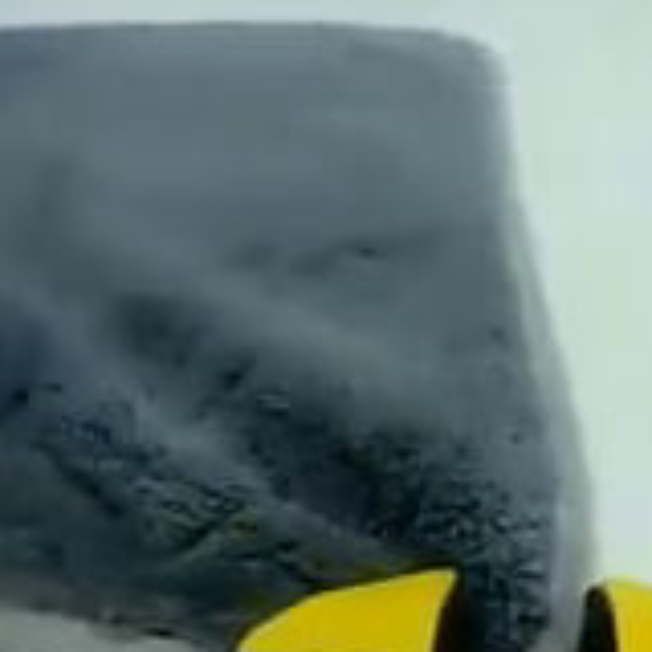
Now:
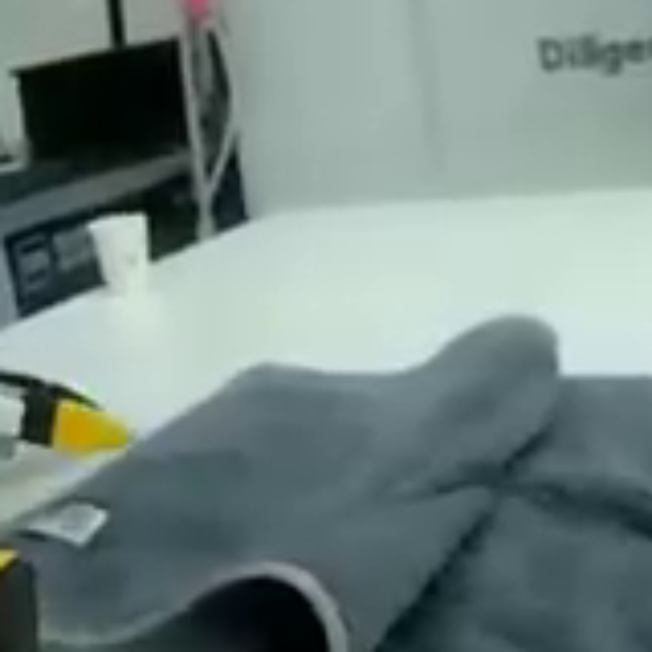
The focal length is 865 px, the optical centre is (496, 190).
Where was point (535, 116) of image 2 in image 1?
out of view
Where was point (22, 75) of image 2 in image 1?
out of view
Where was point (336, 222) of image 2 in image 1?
out of view
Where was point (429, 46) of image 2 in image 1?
out of view
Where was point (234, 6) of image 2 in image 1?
out of view
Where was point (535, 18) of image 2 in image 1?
out of view
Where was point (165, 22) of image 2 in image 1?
out of view
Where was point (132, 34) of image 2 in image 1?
out of view
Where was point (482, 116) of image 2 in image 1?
out of view
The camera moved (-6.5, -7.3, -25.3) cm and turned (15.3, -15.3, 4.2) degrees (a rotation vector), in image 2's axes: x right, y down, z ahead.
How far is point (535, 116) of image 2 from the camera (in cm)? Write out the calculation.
In image 1: out of view, so can't triangulate
Depth ≈ 299.9 cm
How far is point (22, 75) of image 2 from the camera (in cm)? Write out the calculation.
In image 1: out of view, so can't triangulate
Depth ≈ 347.8 cm
